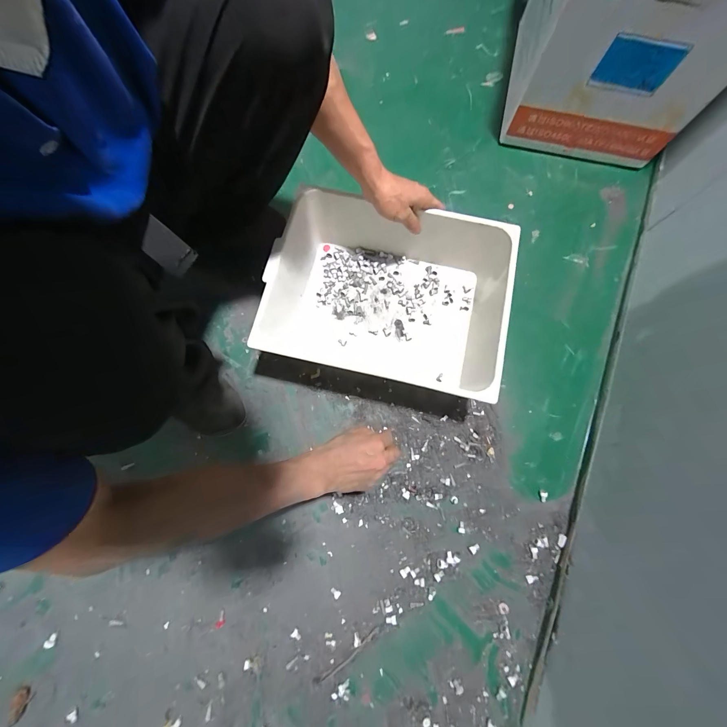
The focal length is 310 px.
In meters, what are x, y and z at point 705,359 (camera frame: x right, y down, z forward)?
(0.434, -0.005, 0.398)

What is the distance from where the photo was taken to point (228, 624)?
1.546 ft

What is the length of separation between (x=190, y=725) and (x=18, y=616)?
0.30 metres

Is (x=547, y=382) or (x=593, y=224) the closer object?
(x=547, y=382)

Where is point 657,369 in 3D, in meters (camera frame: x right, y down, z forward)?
(0.447, 0.010, 0.477)

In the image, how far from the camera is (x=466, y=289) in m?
0.58

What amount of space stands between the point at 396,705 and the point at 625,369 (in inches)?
24.75

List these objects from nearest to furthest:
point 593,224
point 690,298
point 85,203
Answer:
point 85,203 → point 690,298 → point 593,224

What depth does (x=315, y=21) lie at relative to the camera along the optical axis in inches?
9.76

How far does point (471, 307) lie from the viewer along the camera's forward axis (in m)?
0.57

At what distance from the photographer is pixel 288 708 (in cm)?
44.9

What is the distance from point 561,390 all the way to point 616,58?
1.690ft

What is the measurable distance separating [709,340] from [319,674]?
0.69 metres

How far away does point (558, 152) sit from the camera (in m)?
0.65

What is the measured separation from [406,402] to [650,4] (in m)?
0.64

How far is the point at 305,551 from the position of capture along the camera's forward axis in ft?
1.62

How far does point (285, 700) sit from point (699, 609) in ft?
2.18

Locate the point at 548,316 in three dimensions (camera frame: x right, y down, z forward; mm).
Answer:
(335, -85, 569)

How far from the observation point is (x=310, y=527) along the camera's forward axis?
50.1cm

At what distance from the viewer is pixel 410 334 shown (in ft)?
1.84

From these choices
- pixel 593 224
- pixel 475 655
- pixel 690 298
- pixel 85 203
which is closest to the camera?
pixel 85 203

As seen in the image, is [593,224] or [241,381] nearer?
[241,381]

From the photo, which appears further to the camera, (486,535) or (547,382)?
(547,382)
